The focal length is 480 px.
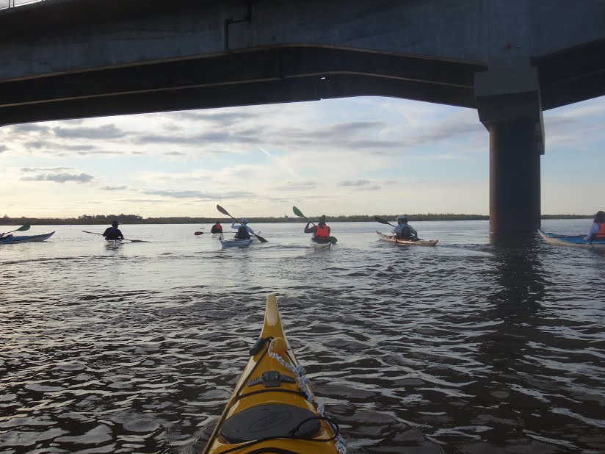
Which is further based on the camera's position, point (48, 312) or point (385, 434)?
point (48, 312)

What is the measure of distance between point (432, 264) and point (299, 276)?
457 centimetres

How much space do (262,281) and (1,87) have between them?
22772 mm

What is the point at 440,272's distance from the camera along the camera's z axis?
43.7 ft

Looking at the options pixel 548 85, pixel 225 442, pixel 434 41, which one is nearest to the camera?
pixel 225 442

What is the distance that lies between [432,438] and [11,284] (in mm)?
12432

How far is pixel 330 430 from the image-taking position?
9.92 ft

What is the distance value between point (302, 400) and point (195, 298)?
7207 mm

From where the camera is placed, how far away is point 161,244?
101ft

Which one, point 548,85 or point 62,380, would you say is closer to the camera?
point 62,380

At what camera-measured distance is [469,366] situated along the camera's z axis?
5.29m

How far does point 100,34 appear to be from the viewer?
22.3m

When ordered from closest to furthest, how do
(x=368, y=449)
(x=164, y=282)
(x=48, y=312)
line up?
1. (x=368, y=449)
2. (x=48, y=312)
3. (x=164, y=282)

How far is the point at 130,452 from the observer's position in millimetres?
3525

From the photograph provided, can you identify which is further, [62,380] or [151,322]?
[151,322]

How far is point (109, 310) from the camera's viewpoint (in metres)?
9.03

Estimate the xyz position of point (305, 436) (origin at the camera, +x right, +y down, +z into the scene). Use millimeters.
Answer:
(16, 1256, 2866)

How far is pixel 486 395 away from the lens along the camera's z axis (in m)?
4.45

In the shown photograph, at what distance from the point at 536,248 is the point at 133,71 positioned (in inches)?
813

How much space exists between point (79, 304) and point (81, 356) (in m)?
4.00

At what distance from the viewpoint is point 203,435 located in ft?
12.3

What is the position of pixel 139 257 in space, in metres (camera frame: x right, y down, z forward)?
(-7.09, 1.33, 20.99)

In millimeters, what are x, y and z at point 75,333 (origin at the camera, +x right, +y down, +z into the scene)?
(-3376, 1596, 7188)
